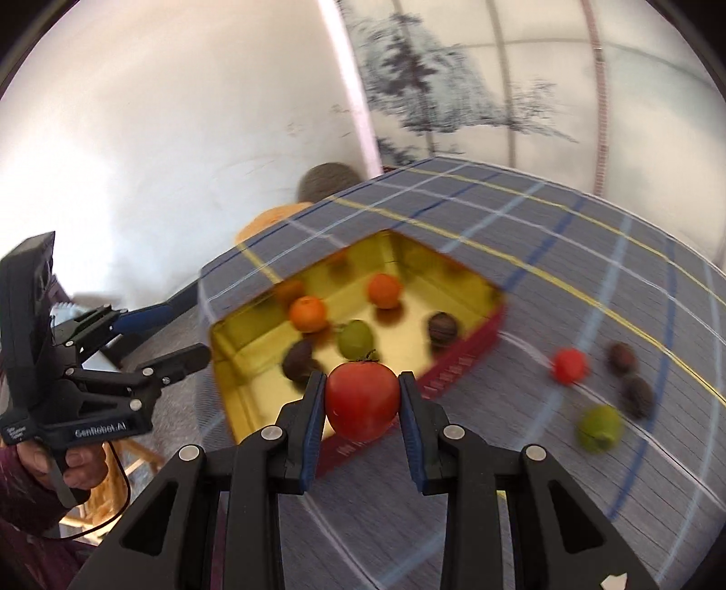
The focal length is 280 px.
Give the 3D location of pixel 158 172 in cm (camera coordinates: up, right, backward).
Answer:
(75.9, -112.8, -110.7)

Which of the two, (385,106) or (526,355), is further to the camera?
(385,106)

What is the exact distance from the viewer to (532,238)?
1.082ft

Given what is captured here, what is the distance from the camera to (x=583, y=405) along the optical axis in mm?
163

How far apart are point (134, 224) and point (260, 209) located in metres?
0.81

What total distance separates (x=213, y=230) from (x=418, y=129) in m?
1.33

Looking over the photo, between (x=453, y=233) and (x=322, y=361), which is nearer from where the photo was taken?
(x=322, y=361)

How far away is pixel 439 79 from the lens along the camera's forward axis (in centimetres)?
95.4

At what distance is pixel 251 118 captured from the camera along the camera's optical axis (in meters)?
1.24

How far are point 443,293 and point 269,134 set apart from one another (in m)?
1.60

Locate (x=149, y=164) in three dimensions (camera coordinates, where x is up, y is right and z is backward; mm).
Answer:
(797, -1171, -1046)

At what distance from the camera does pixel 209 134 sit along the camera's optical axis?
45.71 inches

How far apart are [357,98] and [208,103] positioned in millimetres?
937

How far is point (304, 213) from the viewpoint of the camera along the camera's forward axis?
0.55 m

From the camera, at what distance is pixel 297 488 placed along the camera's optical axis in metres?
0.07

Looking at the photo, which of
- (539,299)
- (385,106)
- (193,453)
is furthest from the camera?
(385,106)

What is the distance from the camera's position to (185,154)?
1.15 meters
